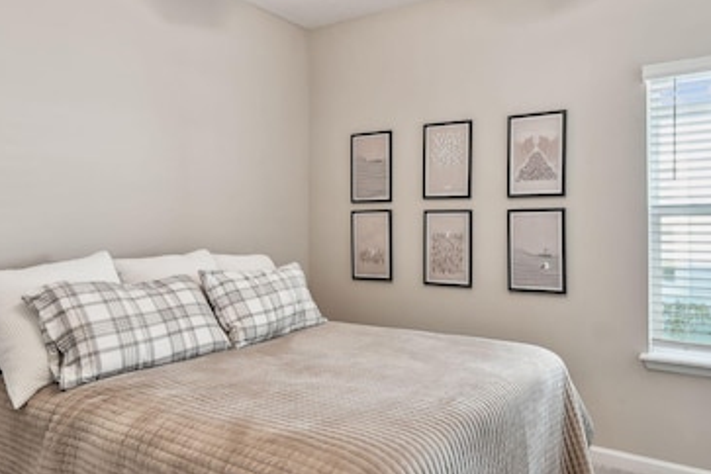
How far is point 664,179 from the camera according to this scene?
280 centimetres

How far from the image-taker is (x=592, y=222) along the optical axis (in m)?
2.99

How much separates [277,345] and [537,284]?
1522mm

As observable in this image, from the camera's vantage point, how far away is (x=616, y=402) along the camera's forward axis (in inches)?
116

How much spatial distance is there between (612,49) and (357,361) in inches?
83.0

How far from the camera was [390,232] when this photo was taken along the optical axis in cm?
378

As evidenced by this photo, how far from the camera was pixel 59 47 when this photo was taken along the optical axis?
2.73 meters

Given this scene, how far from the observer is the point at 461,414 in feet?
5.52

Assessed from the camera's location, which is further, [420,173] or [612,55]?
[420,173]

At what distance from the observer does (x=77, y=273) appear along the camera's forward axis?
2.45 meters

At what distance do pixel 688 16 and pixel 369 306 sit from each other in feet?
8.26

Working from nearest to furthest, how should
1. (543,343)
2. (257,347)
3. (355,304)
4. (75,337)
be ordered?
(75,337) → (257,347) → (543,343) → (355,304)

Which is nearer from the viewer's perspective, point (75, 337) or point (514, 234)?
point (75, 337)

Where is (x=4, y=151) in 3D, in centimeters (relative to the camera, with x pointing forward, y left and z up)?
(256, 154, 38)

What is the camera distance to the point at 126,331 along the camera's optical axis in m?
2.20

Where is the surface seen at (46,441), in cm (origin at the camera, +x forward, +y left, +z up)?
(189, 100, -66)

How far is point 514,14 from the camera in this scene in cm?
322

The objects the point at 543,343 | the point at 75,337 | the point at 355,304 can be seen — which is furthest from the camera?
the point at 355,304

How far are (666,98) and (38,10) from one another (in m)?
3.08

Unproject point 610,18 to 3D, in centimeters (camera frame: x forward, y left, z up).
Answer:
(290, -136, 117)

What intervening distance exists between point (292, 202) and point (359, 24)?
52.6 inches

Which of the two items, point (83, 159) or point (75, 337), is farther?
point (83, 159)

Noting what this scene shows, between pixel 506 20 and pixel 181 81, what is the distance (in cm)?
193
